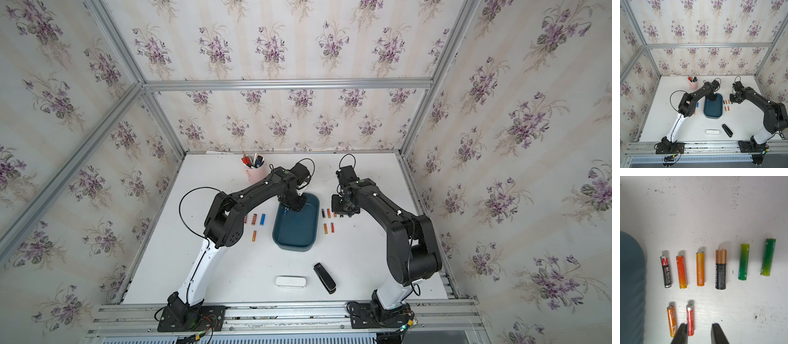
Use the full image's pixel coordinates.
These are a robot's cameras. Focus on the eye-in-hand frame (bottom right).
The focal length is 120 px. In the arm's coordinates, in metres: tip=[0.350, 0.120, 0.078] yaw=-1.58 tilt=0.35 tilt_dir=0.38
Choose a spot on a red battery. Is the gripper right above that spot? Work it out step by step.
Red battery: at (689, 319)
Where the gripper would land: (703, 294)
Gap right in the image ≈ -0.018 m
Gap up in the image ≈ -0.033 m
Image right, in the arm's axes = (cos(yaw), sin(yaw)) = (cos(-1.58), sin(-1.58)) = (-0.009, -1.000)
Image up, in the arm's axes = (-sin(yaw), cos(yaw)) = (1.000, -0.009)
Move = gap right × image right + gap up × image up = -0.018 × (-0.009, -1.000) + (-0.033) × (1.000, -0.009) = (-0.033, 0.018) m
Goal = tip + move = (0.350, 0.120) + (-0.033, 0.018) = (0.317, 0.138) m
Distance to move = √((-0.033)² + 0.018²) = 0.038 m
Lined up (within 0.02 m)? 0.038 ≥ 0.02, so no
